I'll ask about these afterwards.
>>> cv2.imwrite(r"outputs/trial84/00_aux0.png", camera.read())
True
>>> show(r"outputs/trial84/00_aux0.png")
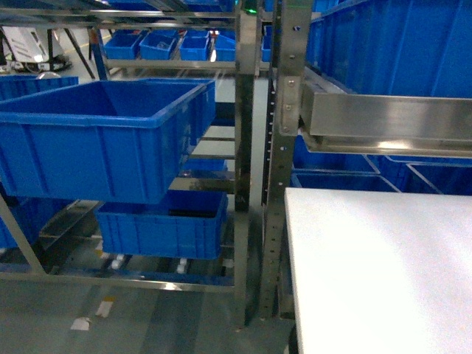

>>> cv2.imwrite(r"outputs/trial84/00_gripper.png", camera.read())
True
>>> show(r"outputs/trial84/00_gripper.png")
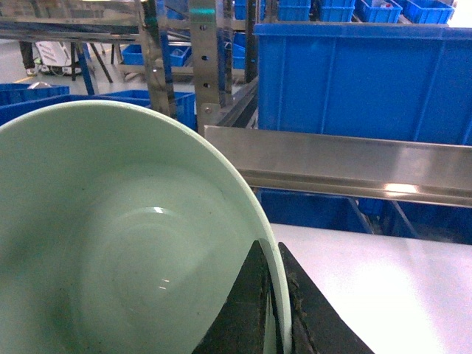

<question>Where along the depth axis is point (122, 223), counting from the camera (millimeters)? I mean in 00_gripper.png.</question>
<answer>~121 mm</answer>
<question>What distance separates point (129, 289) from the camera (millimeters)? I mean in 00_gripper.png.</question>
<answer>~120 mm</answer>
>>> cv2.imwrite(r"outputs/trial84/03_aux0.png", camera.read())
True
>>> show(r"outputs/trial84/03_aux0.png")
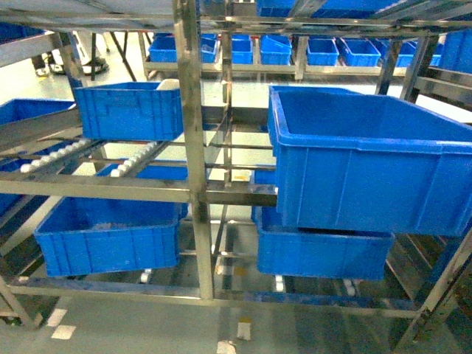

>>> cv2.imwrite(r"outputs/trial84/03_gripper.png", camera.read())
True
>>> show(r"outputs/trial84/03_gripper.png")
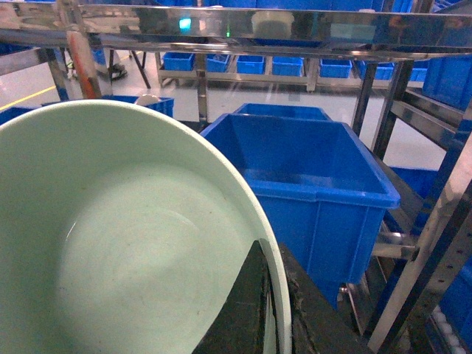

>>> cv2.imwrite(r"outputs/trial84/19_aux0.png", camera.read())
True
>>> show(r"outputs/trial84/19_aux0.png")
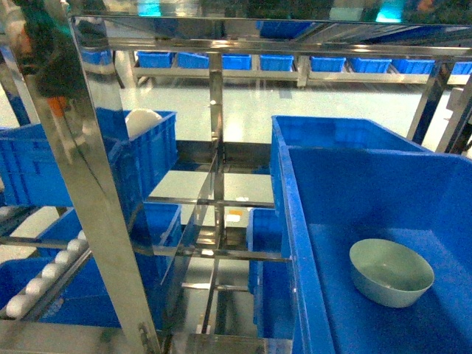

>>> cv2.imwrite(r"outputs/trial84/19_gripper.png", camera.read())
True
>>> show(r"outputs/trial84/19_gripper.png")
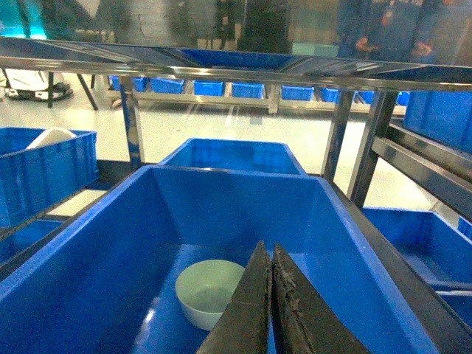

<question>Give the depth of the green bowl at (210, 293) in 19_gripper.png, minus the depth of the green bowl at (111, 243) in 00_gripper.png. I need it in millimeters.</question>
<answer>362 mm</answer>
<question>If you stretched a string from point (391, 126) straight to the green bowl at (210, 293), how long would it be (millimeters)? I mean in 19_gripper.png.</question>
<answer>~689 mm</answer>
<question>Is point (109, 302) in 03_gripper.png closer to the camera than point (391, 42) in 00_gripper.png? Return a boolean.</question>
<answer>True</answer>
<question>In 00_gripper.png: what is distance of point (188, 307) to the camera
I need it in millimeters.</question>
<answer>~114 mm</answer>
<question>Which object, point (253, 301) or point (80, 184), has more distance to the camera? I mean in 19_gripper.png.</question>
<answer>Point (80, 184)</answer>
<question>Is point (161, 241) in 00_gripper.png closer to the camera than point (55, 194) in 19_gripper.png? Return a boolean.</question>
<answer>True</answer>
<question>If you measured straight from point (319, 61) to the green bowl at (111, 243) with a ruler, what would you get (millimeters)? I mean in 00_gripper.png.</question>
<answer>~378 mm</answer>
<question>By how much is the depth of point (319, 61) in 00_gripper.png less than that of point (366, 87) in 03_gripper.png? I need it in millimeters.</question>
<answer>681 mm</answer>
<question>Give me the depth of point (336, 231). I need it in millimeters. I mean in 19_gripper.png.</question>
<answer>~414 mm</answer>
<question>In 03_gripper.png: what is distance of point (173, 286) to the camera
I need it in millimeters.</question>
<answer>~116 mm</answer>
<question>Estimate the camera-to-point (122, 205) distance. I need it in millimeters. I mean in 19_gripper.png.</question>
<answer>~443 mm</answer>
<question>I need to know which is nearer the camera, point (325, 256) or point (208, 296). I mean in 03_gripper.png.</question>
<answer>Point (208, 296)</answer>
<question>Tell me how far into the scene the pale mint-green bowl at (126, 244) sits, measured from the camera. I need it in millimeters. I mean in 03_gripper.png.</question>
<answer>~119 mm</answer>
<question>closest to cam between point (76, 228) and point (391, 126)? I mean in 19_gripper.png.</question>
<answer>Point (76, 228)</answer>
